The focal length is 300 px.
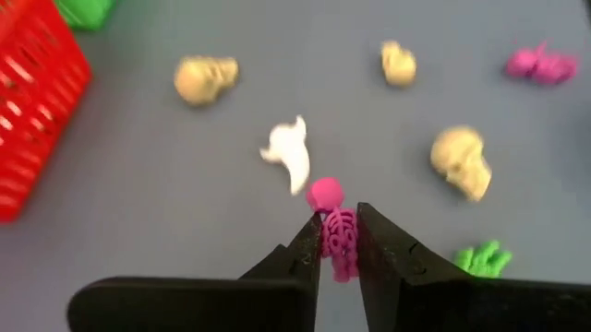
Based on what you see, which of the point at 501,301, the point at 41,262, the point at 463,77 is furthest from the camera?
the point at 463,77

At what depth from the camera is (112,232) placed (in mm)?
137

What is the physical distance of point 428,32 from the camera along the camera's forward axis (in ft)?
0.600

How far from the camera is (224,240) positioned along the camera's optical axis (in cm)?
13.7

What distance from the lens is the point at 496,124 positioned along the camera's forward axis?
0.161 m

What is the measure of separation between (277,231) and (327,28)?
0.417 feet

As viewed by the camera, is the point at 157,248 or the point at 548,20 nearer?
the point at 157,248

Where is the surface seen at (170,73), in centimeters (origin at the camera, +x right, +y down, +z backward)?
(-7.3, -5.4, -17.0)

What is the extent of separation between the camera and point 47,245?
0.135 meters

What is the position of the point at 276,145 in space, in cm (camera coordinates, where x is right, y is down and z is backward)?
(-1.0, -1.1, -14.4)

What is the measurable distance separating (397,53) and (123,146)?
0.153m

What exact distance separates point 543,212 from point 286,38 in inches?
6.49

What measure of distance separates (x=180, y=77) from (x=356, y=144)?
3.77 inches

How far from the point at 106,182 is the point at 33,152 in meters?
0.032

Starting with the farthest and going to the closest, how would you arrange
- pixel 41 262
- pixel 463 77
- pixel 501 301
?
1. pixel 463 77
2. pixel 41 262
3. pixel 501 301

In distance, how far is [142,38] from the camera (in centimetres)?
17.9

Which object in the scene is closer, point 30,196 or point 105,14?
point 30,196

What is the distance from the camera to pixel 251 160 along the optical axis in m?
0.151

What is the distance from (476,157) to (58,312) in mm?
194

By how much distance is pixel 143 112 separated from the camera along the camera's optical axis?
0.160m

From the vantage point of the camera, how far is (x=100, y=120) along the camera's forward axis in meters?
0.158

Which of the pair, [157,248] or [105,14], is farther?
[105,14]

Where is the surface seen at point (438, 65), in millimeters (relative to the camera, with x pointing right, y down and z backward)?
(82, -61, -174)
